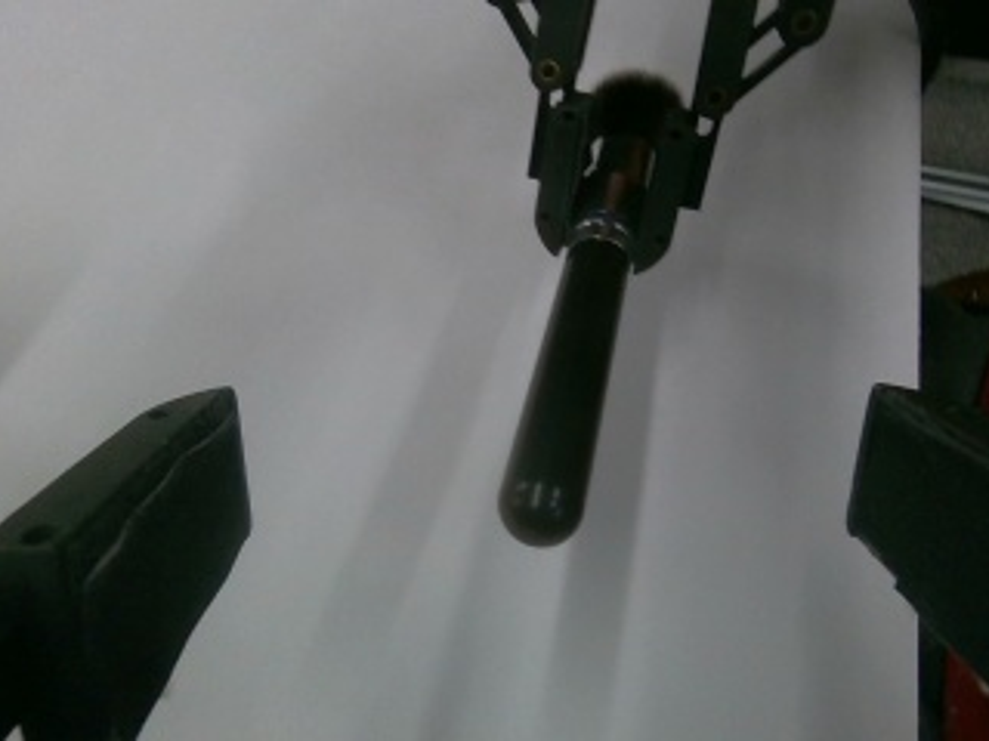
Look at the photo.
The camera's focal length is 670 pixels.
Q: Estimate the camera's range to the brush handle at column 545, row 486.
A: 4.8 in.
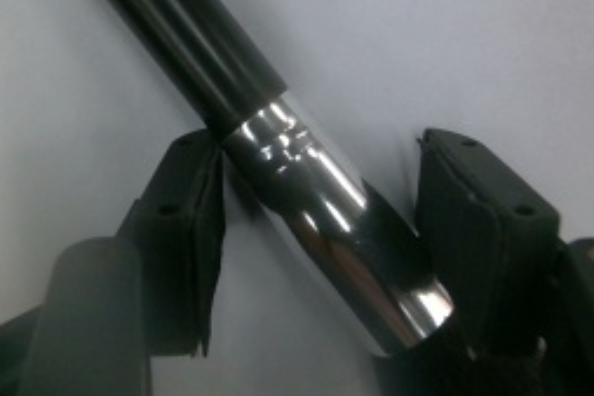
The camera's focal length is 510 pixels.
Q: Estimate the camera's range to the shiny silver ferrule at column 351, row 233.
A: 3.7 in.
